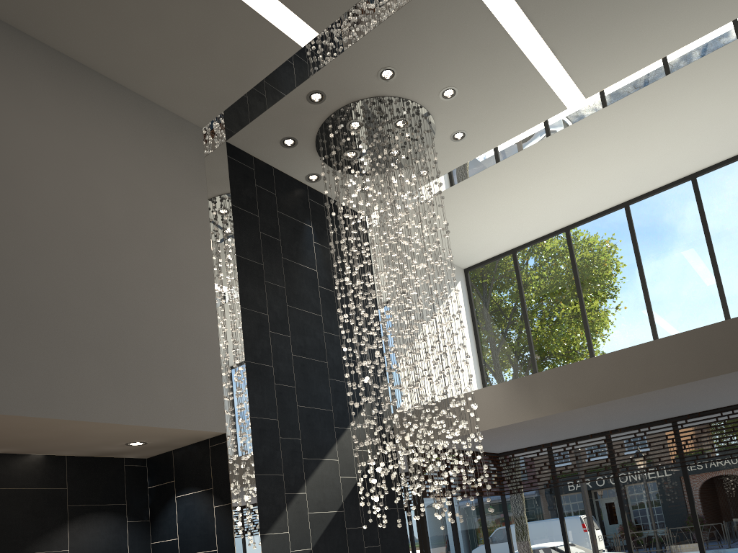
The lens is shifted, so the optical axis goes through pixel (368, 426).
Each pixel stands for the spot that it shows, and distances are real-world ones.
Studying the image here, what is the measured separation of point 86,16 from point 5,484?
3.83m

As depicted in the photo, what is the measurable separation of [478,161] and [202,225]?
345 cm

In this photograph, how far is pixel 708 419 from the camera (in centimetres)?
786

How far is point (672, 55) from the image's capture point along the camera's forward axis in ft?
19.8

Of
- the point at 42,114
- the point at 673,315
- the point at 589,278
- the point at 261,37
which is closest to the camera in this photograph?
the point at 42,114

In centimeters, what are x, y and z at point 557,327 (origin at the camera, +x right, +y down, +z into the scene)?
(281, -147, 927)

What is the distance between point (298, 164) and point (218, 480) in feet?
12.3

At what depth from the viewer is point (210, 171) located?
245 inches

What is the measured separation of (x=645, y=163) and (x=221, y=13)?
549cm

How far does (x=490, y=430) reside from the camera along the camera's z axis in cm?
739

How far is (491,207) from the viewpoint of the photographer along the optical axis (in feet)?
27.7

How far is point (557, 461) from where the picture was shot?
9.11 m

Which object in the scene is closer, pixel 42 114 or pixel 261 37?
pixel 42 114

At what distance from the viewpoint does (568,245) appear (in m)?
9.23

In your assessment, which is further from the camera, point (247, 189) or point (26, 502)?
point (247, 189)

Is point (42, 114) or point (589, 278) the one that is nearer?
point (42, 114)

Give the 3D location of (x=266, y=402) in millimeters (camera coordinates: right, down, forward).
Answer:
(-1013, -232, 6131)

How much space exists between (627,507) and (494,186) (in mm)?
4620

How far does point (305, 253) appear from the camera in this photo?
7.12 m

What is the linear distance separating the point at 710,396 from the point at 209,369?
539 centimetres

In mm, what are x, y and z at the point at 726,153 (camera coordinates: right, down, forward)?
(4520, -3445, 7865)

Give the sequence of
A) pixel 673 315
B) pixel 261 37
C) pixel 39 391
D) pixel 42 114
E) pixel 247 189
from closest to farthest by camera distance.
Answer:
pixel 39 391, pixel 42 114, pixel 261 37, pixel 247 189, pixel 673 315

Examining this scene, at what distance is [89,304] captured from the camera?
486cm
